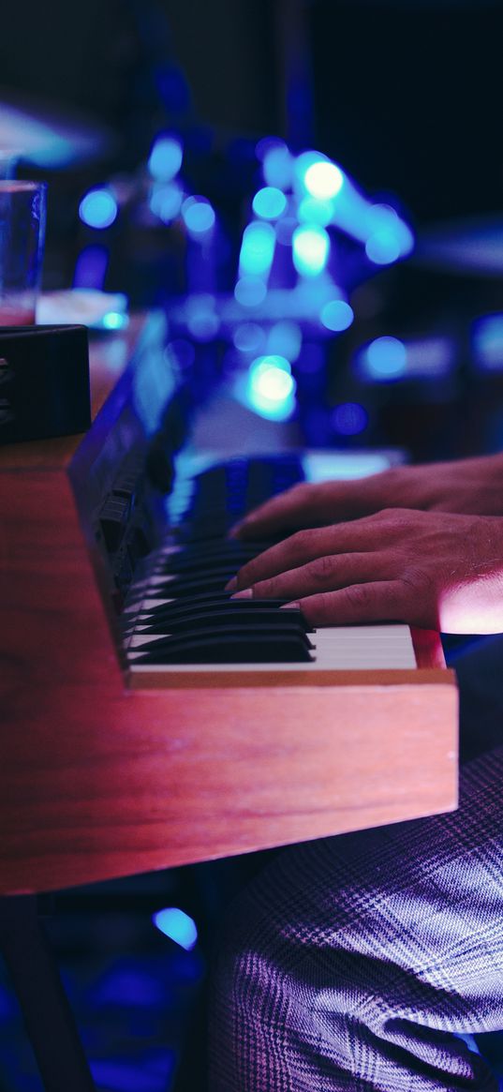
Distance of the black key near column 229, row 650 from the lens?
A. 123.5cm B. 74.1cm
B
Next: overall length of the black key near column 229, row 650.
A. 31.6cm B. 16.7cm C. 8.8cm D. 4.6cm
C
